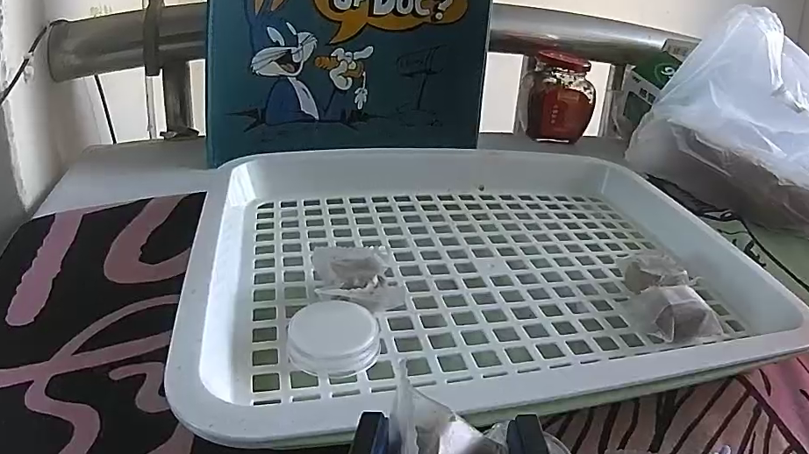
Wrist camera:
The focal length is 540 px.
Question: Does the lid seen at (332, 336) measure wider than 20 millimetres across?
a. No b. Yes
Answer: b

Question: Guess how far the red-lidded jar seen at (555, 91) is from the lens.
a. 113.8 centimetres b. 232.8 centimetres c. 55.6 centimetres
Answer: c

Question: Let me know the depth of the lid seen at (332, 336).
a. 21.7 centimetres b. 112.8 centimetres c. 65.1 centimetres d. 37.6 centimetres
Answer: a

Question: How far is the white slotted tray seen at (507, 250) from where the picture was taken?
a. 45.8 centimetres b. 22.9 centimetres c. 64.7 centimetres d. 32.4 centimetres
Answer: d

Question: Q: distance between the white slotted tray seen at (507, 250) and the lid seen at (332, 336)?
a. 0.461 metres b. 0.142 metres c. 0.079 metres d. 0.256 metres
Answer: b

